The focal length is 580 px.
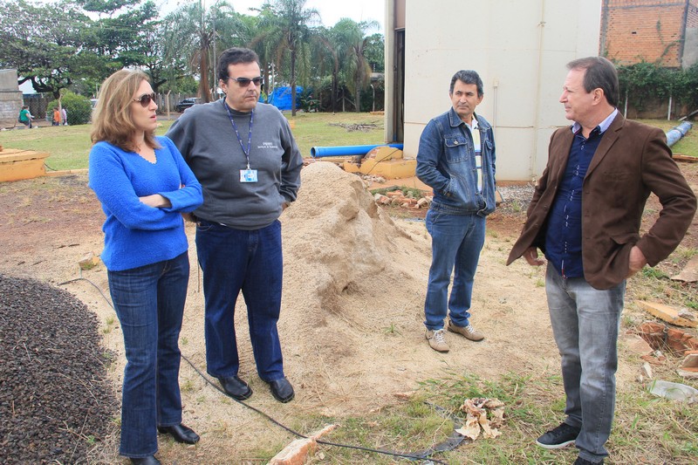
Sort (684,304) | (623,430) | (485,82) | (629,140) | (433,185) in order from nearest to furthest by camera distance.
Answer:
1. (629,140)
2. (623,430)
3. (433,185)
4. (684,304)
5. (485,82)

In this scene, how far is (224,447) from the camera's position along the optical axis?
310 cm

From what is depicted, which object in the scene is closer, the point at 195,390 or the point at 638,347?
the point at 195,390

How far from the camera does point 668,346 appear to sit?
4531mm

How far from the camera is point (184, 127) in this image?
3.19 meters

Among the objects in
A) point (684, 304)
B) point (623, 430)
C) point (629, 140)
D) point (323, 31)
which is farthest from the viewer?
point (323, 31)

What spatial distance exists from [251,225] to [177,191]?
55 centimetres

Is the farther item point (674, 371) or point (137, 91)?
point (674, 371)

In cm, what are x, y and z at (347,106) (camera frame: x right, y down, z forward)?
(-9, -842, 3891)

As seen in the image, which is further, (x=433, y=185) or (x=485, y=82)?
(x=485, y=82)

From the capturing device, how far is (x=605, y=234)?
257cm

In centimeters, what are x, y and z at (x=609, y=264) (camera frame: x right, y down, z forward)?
(114, 14, 255)

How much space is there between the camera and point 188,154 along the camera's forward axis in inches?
126

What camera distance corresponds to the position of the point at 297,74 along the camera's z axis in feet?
104

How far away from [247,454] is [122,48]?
41200 mm

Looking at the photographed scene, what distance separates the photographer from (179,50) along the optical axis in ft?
101

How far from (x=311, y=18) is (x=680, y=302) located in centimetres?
2883

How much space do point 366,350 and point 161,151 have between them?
217 cm

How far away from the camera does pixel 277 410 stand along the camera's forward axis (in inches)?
135

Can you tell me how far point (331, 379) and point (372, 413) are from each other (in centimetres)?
48

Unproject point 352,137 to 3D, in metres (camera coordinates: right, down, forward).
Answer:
(0.11, -3.44, 20.98)

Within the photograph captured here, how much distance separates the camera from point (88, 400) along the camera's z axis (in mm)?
3391

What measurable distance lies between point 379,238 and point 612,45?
28.0m
